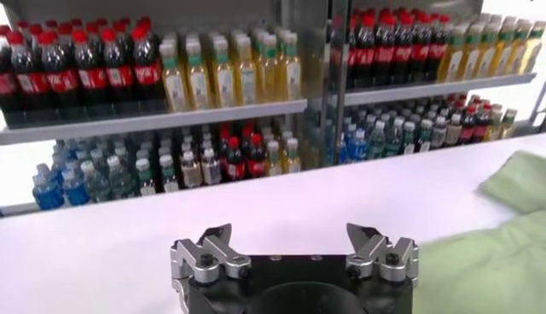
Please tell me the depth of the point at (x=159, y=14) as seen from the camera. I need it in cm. 100.0 centimetres
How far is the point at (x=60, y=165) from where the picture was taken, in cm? 92.3 centimetres
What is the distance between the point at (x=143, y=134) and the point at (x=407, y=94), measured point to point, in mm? 974 millimetres
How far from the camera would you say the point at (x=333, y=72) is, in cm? 79.5 centimetres
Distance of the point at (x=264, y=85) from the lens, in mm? 884 millimetres
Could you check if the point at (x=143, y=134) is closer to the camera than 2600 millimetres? yes
